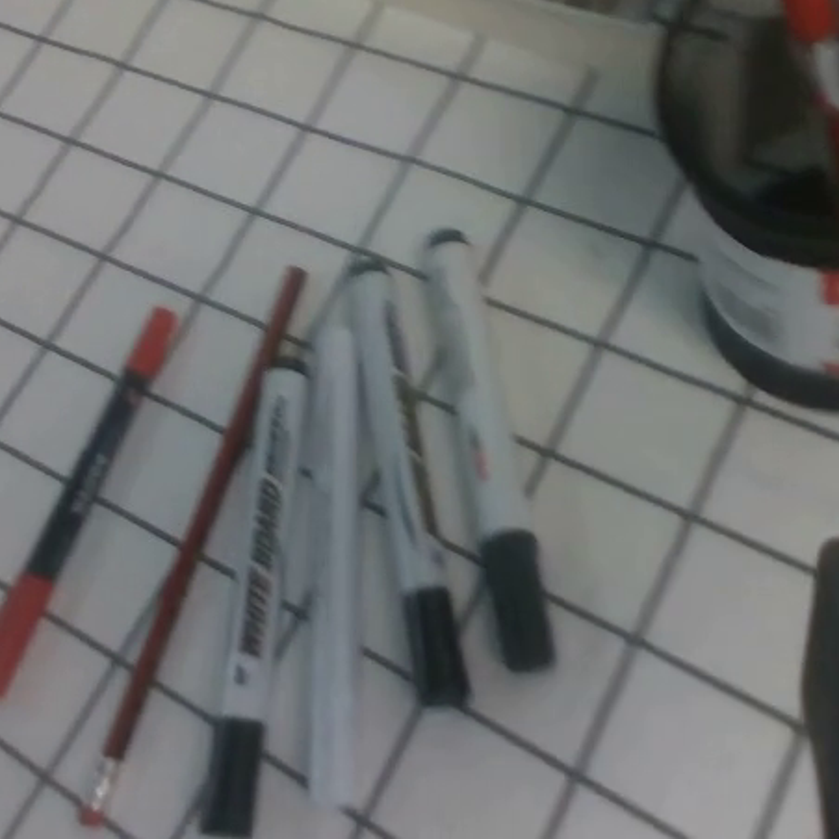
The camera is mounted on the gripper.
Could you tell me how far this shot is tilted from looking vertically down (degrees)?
approximately 28 degrees
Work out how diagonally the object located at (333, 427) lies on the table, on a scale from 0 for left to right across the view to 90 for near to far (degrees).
approximately 88 degrees
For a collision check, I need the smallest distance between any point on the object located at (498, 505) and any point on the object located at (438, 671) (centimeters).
approximately 1.0 centimeters
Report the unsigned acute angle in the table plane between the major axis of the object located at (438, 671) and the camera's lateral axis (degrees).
approximately 80 degrees
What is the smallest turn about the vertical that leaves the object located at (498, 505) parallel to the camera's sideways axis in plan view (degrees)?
approximately 81 degrees
